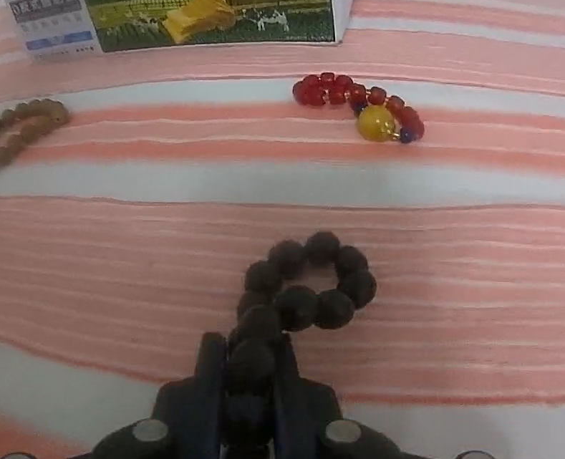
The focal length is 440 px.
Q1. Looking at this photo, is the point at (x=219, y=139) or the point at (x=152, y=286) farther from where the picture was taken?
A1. The point at (x=219, y=139).

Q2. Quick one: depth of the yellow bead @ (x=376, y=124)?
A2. 19.6 cm.

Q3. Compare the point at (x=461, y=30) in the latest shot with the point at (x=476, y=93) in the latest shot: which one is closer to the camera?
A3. The point at (x=476, y=93) in the latest shot.

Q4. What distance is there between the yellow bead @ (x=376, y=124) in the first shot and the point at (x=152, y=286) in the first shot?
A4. 12.1 cm.

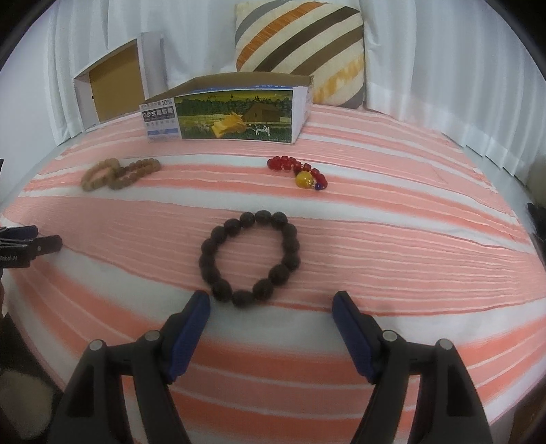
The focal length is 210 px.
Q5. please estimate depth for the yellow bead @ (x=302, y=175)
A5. 20.2 cm.

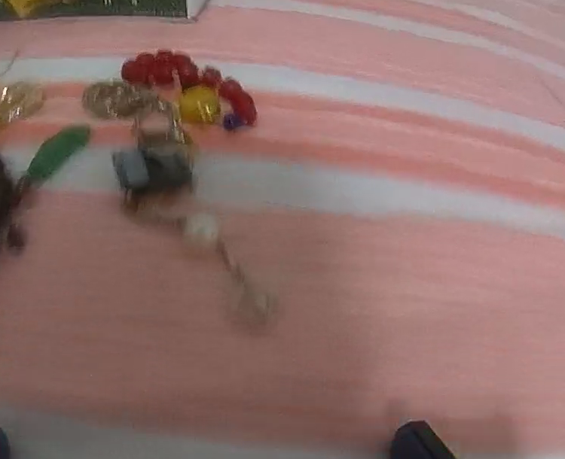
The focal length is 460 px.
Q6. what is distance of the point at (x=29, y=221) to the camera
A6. 14.2 cm.

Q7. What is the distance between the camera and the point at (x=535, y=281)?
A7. 15.8 cm.

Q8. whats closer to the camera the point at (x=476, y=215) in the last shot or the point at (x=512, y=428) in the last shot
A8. The point at (x=512, y=428) in the last shot.

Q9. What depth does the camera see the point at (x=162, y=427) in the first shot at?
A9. 7.6 cm.

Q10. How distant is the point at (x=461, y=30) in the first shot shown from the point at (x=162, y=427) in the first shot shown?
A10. 32.7 cm.

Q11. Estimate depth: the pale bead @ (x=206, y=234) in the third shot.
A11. 14.9 cm.

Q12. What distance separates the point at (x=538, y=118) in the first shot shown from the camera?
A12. 20.9 cm.

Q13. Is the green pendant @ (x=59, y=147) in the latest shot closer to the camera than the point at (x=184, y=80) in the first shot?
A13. Yes.

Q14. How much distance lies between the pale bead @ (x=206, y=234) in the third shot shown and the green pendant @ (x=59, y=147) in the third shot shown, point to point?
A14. 7.4 cm.

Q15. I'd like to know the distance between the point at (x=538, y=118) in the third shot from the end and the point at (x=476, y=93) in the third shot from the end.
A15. 3.9 cm.

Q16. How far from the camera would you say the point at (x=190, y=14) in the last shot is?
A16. 25.4 cm.

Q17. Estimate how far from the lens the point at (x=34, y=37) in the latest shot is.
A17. 23.5 cm.

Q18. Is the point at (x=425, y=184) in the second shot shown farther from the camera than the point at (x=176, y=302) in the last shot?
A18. Yes.

